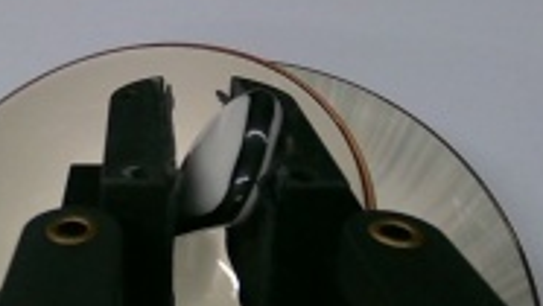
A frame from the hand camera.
Prompt: Tell me the distance from the camera to the spot at pixel [237, 205]. I need it in mm. Format: JSON
Response: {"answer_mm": 86}

Prompt: Tell me the distance from the camera to the spot at pixel [307, 1]. I need it in mm. Format: JSON
Response: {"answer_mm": 305}

Prompt: Tell me the distance from the camera to the spot at pixel [535, 13]. I need it in mm. Format: JSON
Response: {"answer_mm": 289}

Prompt: Tell me the distance from the camera to the spot at pixel [270, 10]. I need it in mm. Format: JSON
Response: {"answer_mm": 302}

Prompt: Tell me the distance from the camera to the spot at pixel [413, 278]. I need it in mm. Format: JSON
Response: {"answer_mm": 67}

Prompt: Tell me the distance from the camera to the spot at pixel [439, 158]. I need it in mm. Format: JSON
Response: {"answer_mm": 210}

Prompt: Let me know the depth of the spot at pixel [535, 155]. I need it in mm. Format: JSON
Response: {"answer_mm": 243}

